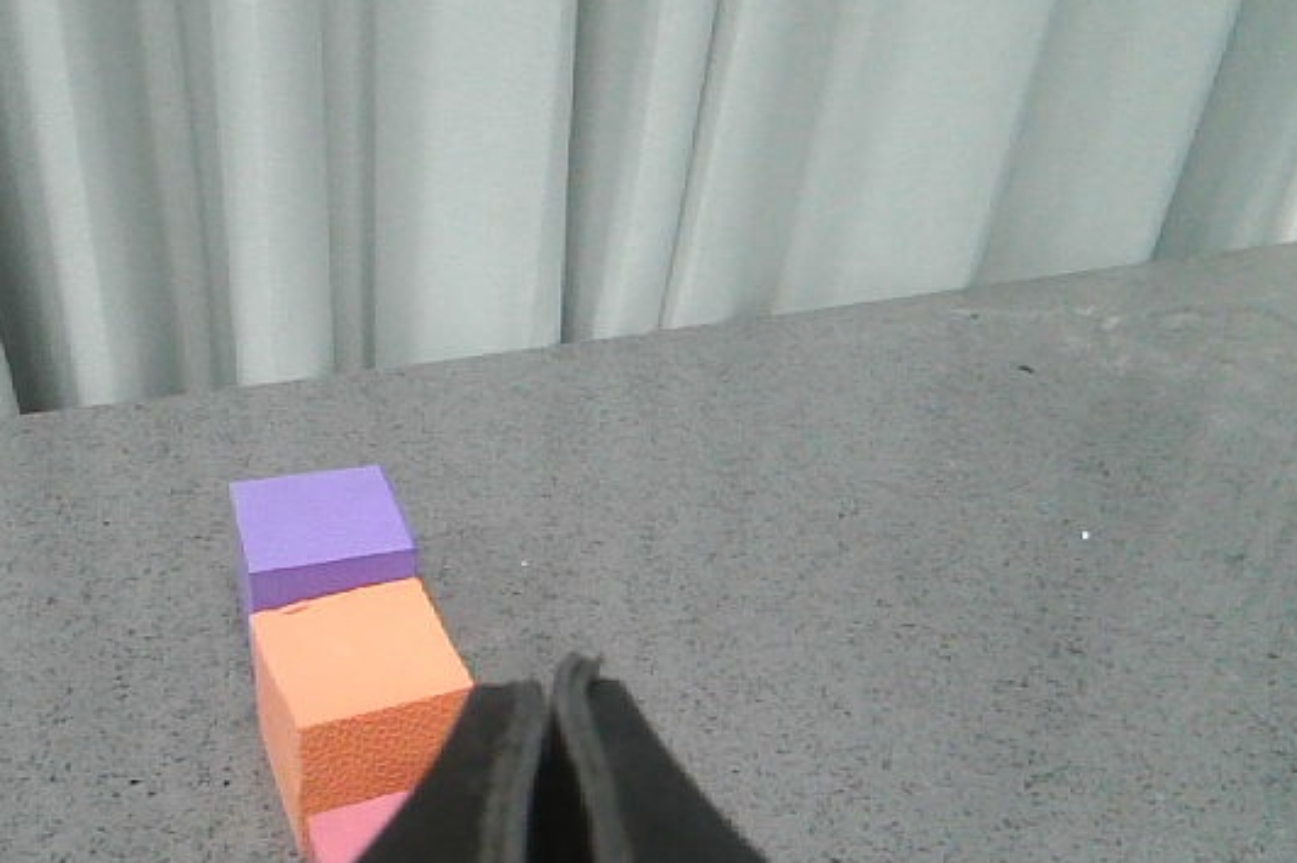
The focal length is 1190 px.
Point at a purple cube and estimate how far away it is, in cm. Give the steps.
Position in the image: (327, 532)
Edges: (240, 548), (400, 513)
Apparent size = sqrt((400 - 240)**2 + (548 - 513)**2) = 164 px
Physical size ~ 6.1 cm
Distance = focal length * physical size / apparent size = 1190 * 6.1 / 164 = 44.3 cm
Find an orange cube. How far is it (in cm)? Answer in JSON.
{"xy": [359, 671], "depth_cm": 38.8}
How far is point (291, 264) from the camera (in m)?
0.642
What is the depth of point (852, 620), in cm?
51.9
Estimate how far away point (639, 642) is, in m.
0.498
